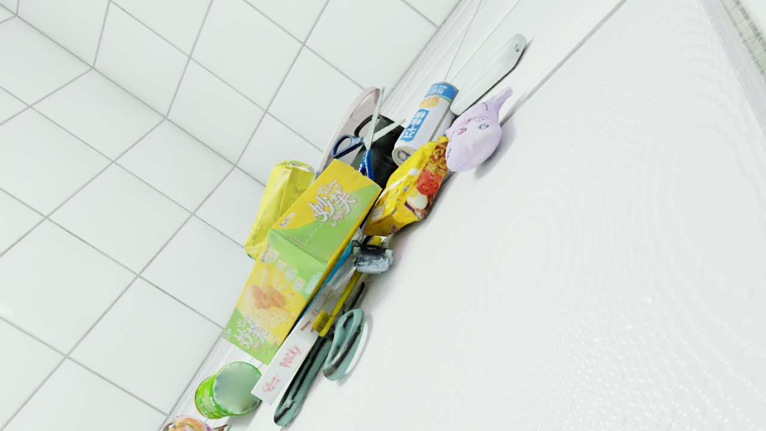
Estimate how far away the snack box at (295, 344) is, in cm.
62.2
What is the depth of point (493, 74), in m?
0.694
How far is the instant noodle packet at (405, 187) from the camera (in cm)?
62.8
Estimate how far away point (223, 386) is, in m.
0.789
